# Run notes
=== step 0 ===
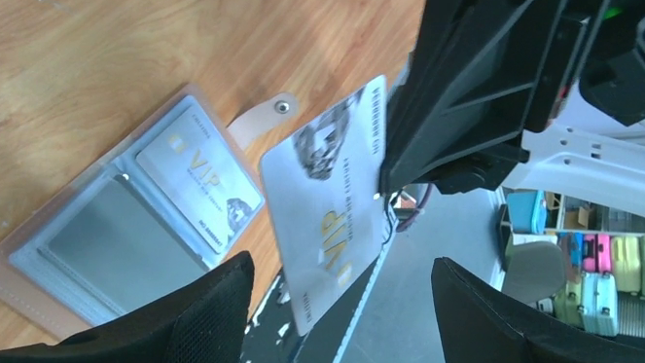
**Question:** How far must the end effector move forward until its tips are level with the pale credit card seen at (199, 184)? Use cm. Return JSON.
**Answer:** {"result_cm": 10.1}

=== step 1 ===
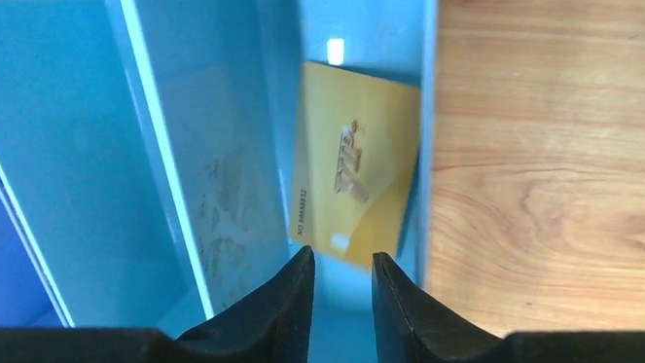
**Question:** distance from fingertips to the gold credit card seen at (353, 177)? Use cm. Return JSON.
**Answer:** {"result_cm": 4.4}

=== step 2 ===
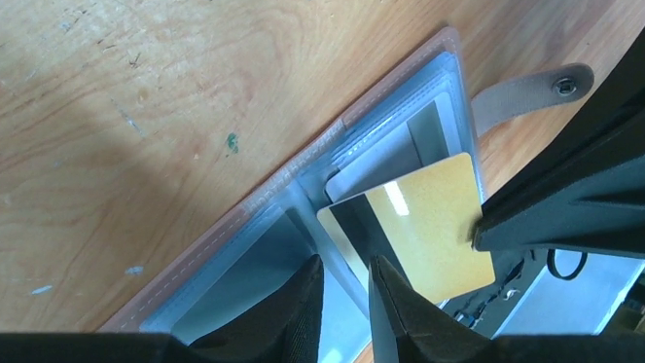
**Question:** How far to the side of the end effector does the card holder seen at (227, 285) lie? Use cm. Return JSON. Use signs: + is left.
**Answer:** {"left_cm": 3.7}

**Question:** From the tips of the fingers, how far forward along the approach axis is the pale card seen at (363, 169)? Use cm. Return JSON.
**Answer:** {"result_cm": 2.3}

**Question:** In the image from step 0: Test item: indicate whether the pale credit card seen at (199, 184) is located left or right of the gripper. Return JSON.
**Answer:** {"result": "left"}

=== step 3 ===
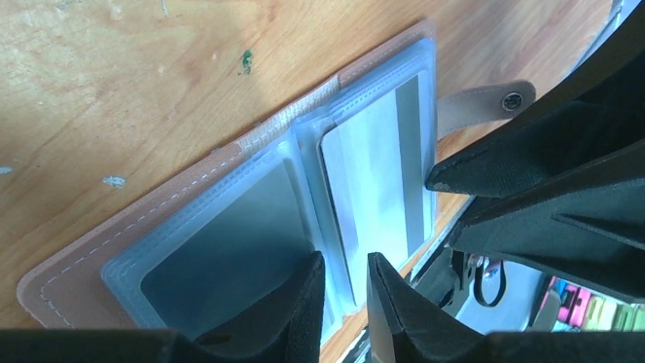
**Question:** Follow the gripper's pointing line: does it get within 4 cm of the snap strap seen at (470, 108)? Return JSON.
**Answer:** {"result": false}

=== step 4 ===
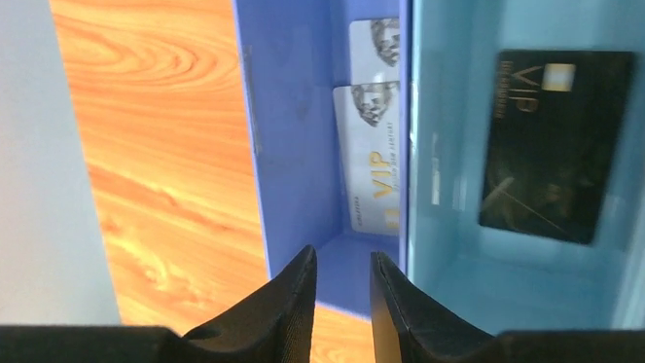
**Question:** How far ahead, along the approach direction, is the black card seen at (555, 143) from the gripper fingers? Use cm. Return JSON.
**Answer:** {"result_cm": 6.2}

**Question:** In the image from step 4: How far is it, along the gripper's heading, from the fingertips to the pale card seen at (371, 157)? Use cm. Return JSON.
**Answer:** {"result_cm": 9.2}

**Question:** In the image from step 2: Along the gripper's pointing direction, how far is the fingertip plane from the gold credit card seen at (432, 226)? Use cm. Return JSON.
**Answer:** {"result_cm": 1.4}

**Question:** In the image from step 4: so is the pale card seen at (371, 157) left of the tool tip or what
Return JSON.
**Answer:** {"result": false}

